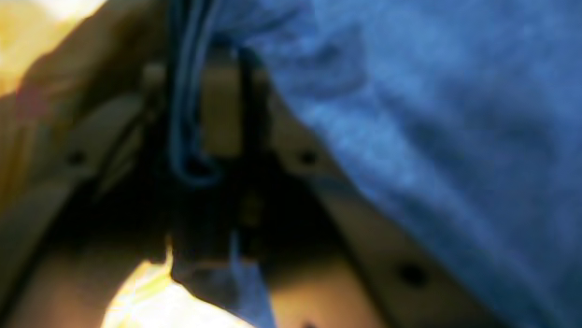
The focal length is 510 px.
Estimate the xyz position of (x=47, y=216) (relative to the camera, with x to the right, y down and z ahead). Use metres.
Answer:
(-0.035, 0.008, 0.070)

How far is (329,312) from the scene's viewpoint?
77 millimetres

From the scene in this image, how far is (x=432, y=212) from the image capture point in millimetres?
201

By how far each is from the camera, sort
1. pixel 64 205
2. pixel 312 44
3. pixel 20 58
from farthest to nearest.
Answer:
1. pixel 312 44
2. pixel 20 58
3. pixel 64 205

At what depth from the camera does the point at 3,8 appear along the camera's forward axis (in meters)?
0.093

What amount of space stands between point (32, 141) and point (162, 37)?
38mm

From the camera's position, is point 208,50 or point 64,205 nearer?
point 64,205

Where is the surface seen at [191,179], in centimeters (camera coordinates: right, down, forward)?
(-1.9, 0.3, 9.3)

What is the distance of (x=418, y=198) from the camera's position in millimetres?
193

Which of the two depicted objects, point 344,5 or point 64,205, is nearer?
point 64,205

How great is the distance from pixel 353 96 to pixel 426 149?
46 millimetres

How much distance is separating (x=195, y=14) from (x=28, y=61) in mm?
38

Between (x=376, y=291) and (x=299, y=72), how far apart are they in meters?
0.084

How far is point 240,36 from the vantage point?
12.3cm

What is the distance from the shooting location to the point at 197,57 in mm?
104

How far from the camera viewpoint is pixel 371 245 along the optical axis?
0.238 feet

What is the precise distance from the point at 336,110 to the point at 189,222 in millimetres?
70

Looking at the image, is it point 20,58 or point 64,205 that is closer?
point 64,205

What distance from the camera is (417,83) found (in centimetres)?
17.8

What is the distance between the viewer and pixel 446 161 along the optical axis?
201 millimetres

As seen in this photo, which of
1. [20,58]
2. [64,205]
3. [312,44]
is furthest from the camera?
[312,44]

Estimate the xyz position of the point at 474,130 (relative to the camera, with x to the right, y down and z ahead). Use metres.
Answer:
(0.069, -0.014, 0.210)

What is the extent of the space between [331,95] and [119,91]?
63 millimetres
